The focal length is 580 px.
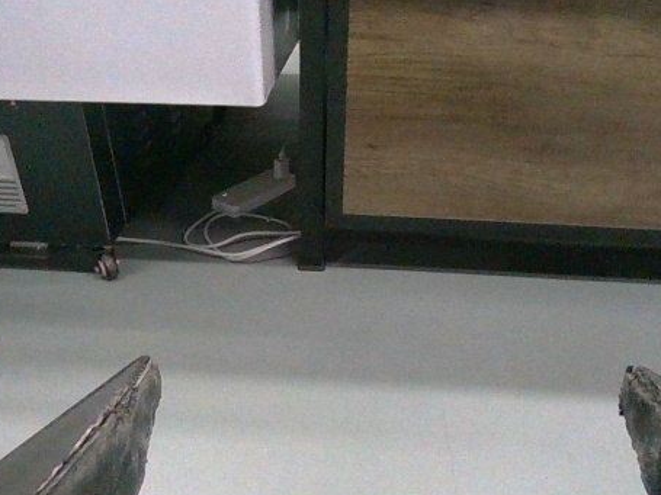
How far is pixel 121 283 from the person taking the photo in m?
1.037

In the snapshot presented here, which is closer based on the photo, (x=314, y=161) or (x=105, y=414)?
(x=105, y=414)

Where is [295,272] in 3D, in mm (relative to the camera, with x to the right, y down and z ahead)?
(-64, 46, 1068)

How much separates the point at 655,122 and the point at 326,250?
1.928ft

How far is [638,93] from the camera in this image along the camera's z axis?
0.880m

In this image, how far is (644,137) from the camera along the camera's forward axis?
91.3 cm

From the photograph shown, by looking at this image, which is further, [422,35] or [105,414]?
[422,35]

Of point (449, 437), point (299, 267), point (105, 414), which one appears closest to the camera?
point (105, 414)

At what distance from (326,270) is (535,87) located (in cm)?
46.9

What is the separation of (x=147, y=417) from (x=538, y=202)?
3.188 feet

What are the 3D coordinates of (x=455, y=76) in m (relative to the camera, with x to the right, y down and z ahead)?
(0.193, -0.264, 0.895)

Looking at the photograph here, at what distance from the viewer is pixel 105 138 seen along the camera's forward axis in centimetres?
100.0

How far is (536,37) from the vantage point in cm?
85.2

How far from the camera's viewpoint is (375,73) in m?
0.905

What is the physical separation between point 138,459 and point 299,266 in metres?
0.991

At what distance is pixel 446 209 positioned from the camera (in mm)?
1005

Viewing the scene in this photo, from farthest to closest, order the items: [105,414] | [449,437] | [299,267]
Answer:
[299,267]
[449,437]
[105,414]

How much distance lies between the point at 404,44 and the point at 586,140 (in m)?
0.330

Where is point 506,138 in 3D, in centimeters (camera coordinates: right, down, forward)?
(28.2, -17.5, 93.0)

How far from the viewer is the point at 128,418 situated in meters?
0.086

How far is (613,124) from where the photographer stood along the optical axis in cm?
90.7

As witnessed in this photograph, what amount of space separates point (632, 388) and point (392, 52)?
2.802 ft
